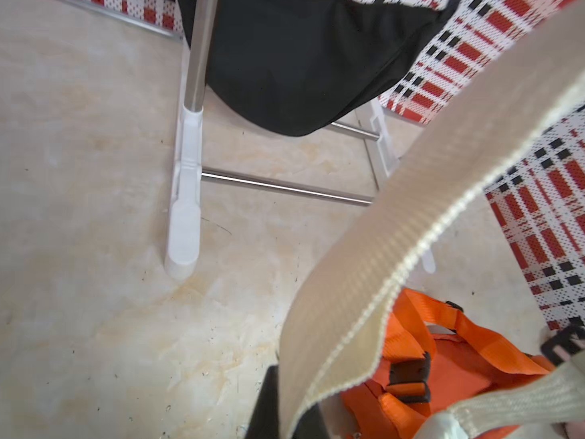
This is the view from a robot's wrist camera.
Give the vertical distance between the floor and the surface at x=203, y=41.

approx. 14.5 cm

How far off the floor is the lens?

approx. 32.1 cm

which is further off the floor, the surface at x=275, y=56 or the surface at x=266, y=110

the surface at x=275, y=56

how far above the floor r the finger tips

approx. 22.3 cm

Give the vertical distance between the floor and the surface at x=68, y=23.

approx. 0.0 cm

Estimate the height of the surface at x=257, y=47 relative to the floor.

approx. 15.0 cm

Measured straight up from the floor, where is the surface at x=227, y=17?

approx. 16.0 cm

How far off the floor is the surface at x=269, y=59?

approx. 14.8 cm

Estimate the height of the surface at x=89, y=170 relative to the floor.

approx. 0.0 cm

